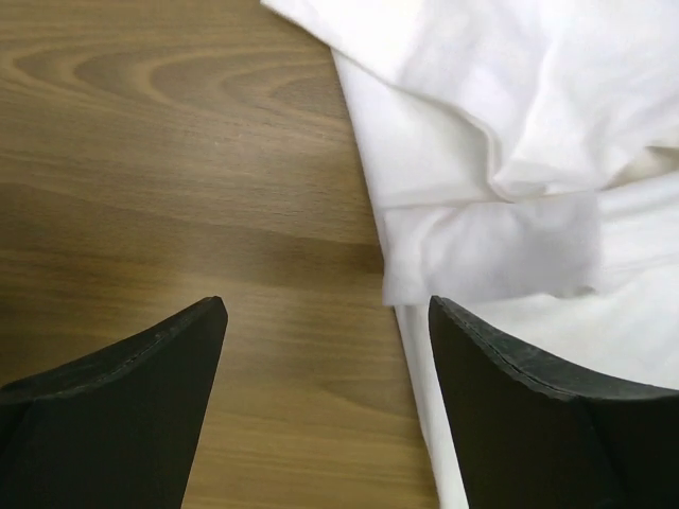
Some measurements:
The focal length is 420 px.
Along the approach vector, what's the offset from the TCP to the white cloth at (528,103)? No need to be exact.
=> approximately 9 cm
Find the left/right offset of the white cloth at (528,103) relative to the tips of the gripper. No need to be exact.
=> 9 cm right
